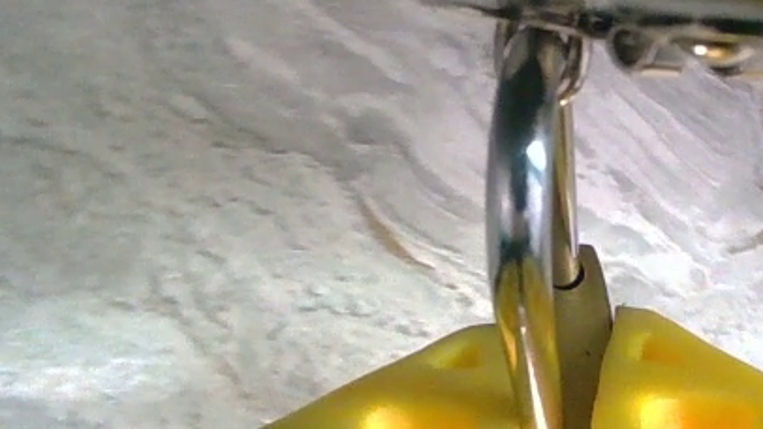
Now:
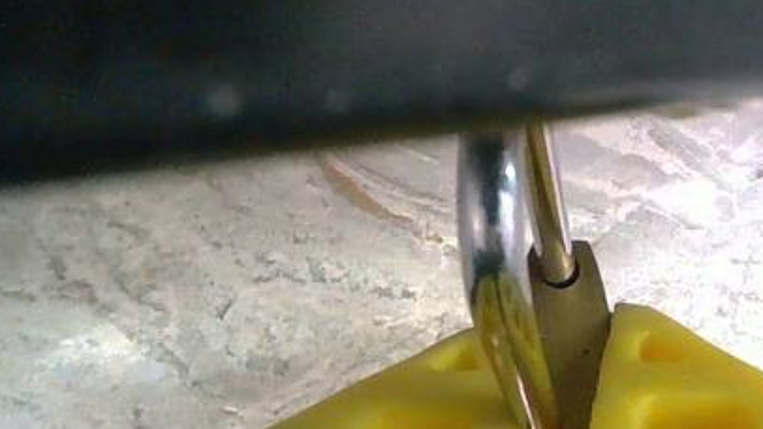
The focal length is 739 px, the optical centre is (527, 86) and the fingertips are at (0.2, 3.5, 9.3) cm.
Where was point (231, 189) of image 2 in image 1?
[294, 230]
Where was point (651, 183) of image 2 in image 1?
[635, 252]
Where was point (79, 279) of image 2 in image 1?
[169, 296]
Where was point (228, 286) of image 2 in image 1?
[281, 313]
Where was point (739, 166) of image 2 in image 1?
[714, 242]
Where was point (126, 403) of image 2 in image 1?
[189, 407]
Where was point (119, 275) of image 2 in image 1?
[198, 296]
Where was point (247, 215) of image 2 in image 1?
[303, 253]
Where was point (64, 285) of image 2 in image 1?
[157, 300]
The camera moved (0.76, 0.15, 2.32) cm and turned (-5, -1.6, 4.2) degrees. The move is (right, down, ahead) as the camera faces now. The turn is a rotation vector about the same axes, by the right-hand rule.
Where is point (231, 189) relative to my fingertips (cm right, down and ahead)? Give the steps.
Match in image 1: (294, 230)
Lens distortion: small
Corrected for the turn = (294, 230) rotated by (5, 1.6, -4.2) degrees = (328, 179)
Parallax in x = 328 − 231 = 97 px
Pixels from centre = 328 − 527 = -199 px
Depth = (focal length × move right − pixels from centre × move ahead) ÷ parallax = (739 × 0.76 − (-199) × 2.32) ÷ 97 = (561.64 − (-461.68)) ÷ 97 = 1023.32 ÷ 97 = 10.5 cm
Right of the camera = (x − centre x) × depth ÷ focal length = (231 − 527) × 10.5 ÷ 739 = -4.2 cm
Down from the camera = (y − centre y) × depth ÷ focal length = (189 − 86) × 10.5 ÷ 739 = 1.5 cm
Offset = (right, down, depth) − fingertips = (-4.2, 1.5, 10.5) − (0.2, 3.5, 9.3) = (-4.4, -2.0, 1.2) cm
Would the fingertips close on that exact spot? no
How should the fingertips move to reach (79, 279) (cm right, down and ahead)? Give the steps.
Match in image 1: (169, 296)
Lens distortion: small
Corrected for the turn = (169, 296) rotated by (5, 1.6, -4.2) degrees = (215, 250)
Parallax in x = 215 − 79 = 136 px
Pixels from centre = 215 − 527 = -312 px
Depth = (focal length × move right − pixels from centre × move ahead) ÷ parallax = (739 × 0.76 − (-312) × 2.32) ÷ 136 = (561.64 − (-723.84)) ÷ 136 = 1285.48 ÷ 136 = 9.5 cm
Right of the camera = (x − centre x) × depth ÷ focal length = (79 − 527) × 9.5 ÷ 739 = -5.8 cm
Down from the camera = (y − centre y) × depth ÷ focal length = (279 − 86) × 9.5 ÷ 739 = 2.5 cm
Offset = (right, down, depth) − fingertips = (-5.8, 2.5, 9.5) − (0.2, 3.5, 9.3) = (-6.0, -1.0, 0.2) cm
Would the fingertips close on that exact spot? no
